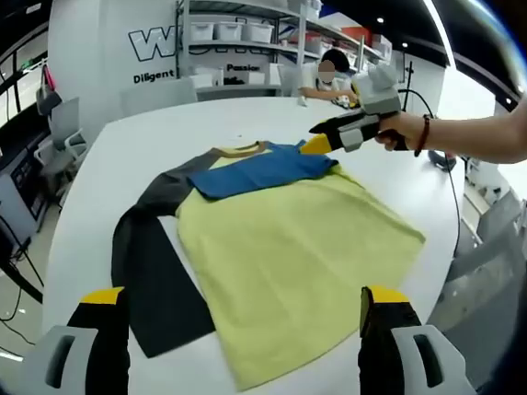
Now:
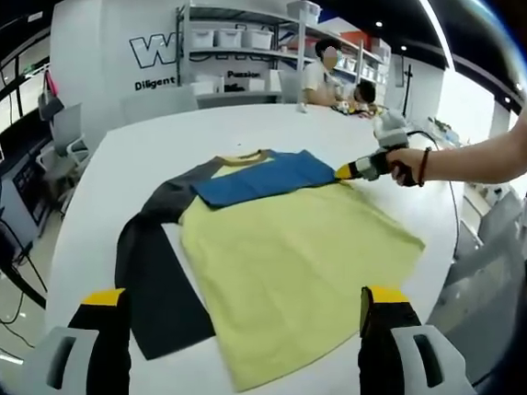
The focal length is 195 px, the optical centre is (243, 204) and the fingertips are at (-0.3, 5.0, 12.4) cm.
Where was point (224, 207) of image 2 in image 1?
[222, 199]
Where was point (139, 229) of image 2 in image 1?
[135, 223]
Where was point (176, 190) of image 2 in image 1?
[172, 182]
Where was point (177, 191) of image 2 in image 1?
[173, 183]
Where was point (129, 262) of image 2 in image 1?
[126, 257]
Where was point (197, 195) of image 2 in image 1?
[194, 187]
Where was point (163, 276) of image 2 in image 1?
[161, 270]
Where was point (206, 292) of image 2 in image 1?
[205, 286]
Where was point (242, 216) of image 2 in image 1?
[240, 208]
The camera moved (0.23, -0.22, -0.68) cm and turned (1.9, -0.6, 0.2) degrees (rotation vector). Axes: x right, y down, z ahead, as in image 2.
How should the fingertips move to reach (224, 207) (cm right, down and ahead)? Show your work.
In image 1: (222, 199)
Lens distortion: small
With the camera's turn undone = (222, 199) rotated by (-1.9, 0.6, -0.2) degrees = (224, 206)
Disparity in y = 206 − 207 = -1 px, too small to triangulate
Estimated depth ≈ 32.0 cm
Right of the camera = (x − centre x) × depth ÷ focal length = (224 − 243) × 32.0 ÷ 195 = -3.1 cm
Down from the camera = (y − centre y) × depth ÷ focal length = (207 − 204) × 32.0 ÷ 195 = 0.5 cm
Offset = (right, down, depth) − fingertips = (-3.1, 0.5, 32.0) − (-0.3, 5.0, 12.4) = (-2.8, -4.5, 19.6) cm
Between the fingers? no
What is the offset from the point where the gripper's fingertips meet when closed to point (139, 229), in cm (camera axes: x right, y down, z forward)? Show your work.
In image 1: (135, 223)
Lens distortion: too large to triangulate
Estimated depth ≈ 26.0 cm
Right of the camera ≈ -15.5 cm
Down from the camera ≈ 3.8 cm
Offset = (right, down, depth) − fingertips = (-15.5, 3.8, 26.0) − (-0.3, 5.0, 12.4) = (-15.2, -1.2, 13.6) cm
Between the fingers? no
